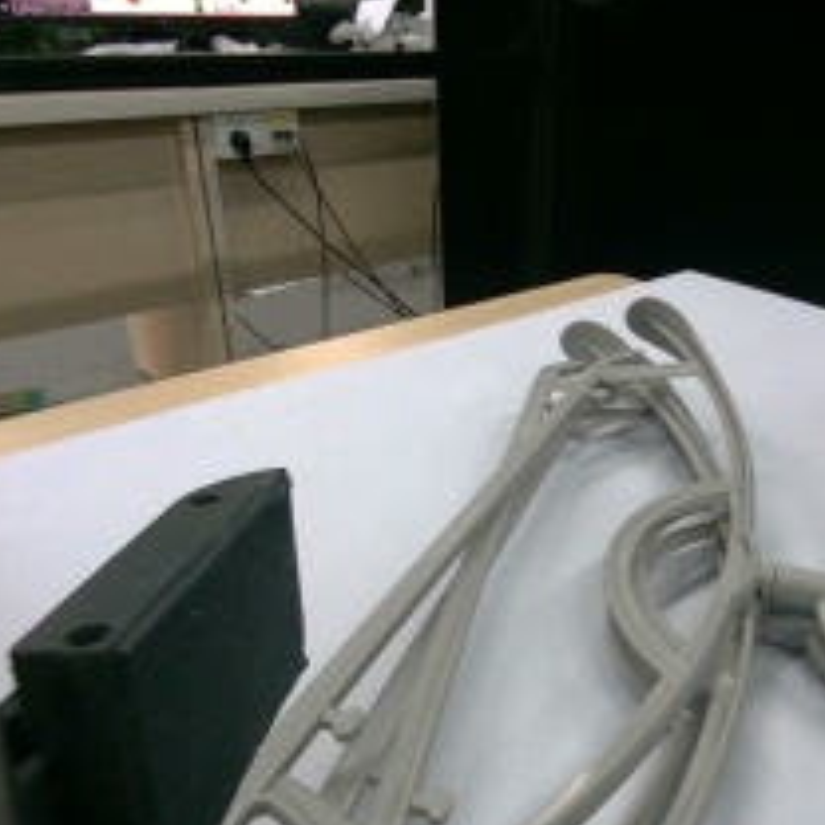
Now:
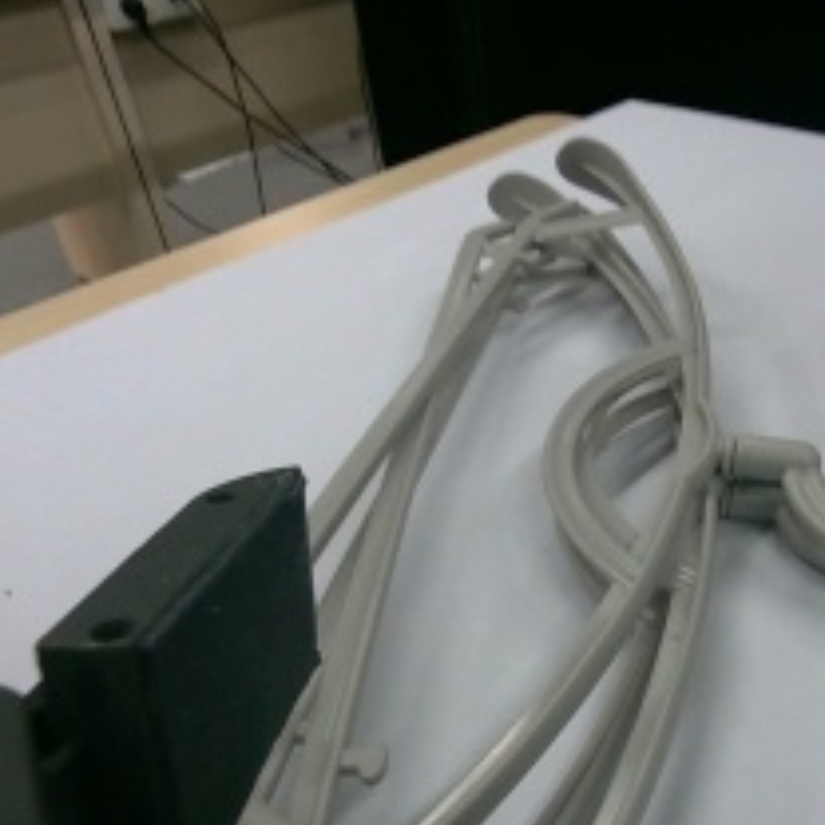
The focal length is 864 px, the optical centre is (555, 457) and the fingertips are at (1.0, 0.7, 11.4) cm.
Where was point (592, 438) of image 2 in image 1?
[645, 555]
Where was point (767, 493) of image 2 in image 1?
[800, 622]
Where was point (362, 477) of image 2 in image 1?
[438, 570]
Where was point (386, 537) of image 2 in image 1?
[459, 619]
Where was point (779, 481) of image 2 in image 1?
[813, 610]
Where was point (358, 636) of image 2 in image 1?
[431, 700]
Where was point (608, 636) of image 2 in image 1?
[657, 720]
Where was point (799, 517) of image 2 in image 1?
out of view
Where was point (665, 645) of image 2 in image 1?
[703, 739]
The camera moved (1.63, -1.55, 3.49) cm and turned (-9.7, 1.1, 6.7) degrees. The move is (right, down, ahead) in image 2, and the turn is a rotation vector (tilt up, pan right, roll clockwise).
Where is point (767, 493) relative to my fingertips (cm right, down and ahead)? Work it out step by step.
In image 1: (800, 622)
Lens distortion: small
Without the rotation = (800, 622) rotated by (9.7, -1.1, -6.7) degrees = (787, 446)
Parallax in y = 446 - 493 = -47 px
Pixels from centre = 446 - 457 = -11 px
Depth = (focal length · move down - pixels from centre · move ahead) / parallax = (864 · (-1.55) - (-11) · 3.49) / (-47) = (-1339.2 - (-38.39)) / (-47) = -1300.81 / (-47) = 27.7 cm
Right of the camera = (x - centre x) · depth / focal length = (767 - 555) · 27.7 / 864 = 6.8 cm
Down from the camera = (y - centre y) · depth / focal length = (493 - 457) · 27.7 / 864 = 1.2 cm
From the fingertips = (right, down, depth) - fingertips = (6.8, 1.2, 27.7) - (1.0, 0.7, 11.4) = (5.8, 0.5, 16.3) cm
Between the fingers? no
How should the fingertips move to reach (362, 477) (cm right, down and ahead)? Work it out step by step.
In image 1: (438, 570)
Lens distortion: small
Without the rotation = (438, 570) rotated by (9.7, -1.1, -6.7) degrees = (428, 437)
Parallax in x = 428 - 362 = 66 px
Pixels from centre = 428 - 555 = -127 px
Depth = (focal length · move right - pixels from centre · move ahead) / parallax = (864 · 1.63 - (-127) · 3.49) / 66 = (1408.32 - (-443.23)) / 66 = 1851.55 / 66 = 28.1 cm
Right of the camera = (x - centre x) · depth / focal length = (362 - 555) · 28.1 / 864 = -6.3 cm
Down from the camera = (y - centre y) · depth / focal length = (477 - 457) · 28.1 / 864 = 0.7 cm
From the fingertips = (right, down, depth) - fingertips = (-6.3, 0.7, 28.1) - (1.0, 0.7, 11.4) = (-7.3, 0.0, 16.7) cm
Between the fingers? no
